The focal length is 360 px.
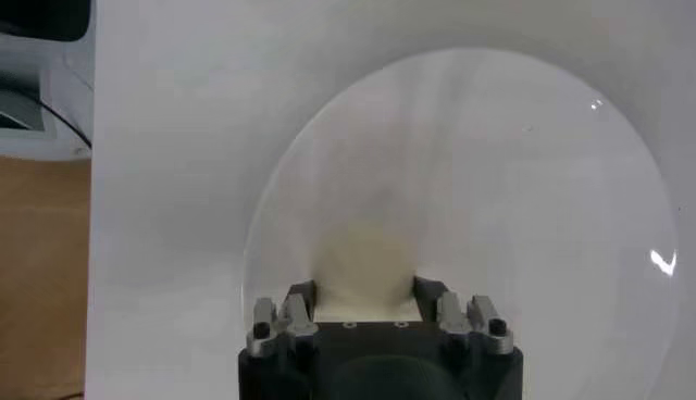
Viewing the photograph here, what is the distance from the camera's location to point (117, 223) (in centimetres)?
22.7

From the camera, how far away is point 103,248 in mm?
226

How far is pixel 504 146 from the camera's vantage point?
25.2cm

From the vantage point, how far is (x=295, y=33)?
0.237m

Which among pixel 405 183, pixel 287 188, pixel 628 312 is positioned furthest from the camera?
pixel 628 312

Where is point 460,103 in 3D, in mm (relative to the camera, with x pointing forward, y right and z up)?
(238, 73, 68)

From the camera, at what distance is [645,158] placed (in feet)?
0.825

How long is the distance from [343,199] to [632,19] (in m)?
0.265

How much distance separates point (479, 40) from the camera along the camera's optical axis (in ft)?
0.840

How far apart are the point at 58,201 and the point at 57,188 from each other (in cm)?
3.3

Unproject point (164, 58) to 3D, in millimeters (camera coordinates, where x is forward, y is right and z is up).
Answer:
(226, -118, 94)

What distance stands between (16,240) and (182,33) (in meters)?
1.002

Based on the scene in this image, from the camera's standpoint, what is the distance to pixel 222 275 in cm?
23.8

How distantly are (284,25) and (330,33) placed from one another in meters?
0.030

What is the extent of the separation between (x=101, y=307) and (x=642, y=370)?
39.6cm

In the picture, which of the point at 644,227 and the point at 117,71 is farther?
the point at 644,227

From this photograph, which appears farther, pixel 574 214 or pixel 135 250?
pixel 574 214

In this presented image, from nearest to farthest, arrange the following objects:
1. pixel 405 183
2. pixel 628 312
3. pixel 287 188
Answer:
pixel 287 188, pixel 405 183, pixel 628 312

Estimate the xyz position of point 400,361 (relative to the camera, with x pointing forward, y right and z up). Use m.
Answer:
(0.134, 0.019, -0.058)

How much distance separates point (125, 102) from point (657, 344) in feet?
1.377

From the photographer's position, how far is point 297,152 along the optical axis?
215 millimetres

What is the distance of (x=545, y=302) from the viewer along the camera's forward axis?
0.270 meters

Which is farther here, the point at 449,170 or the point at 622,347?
the point at 622,347
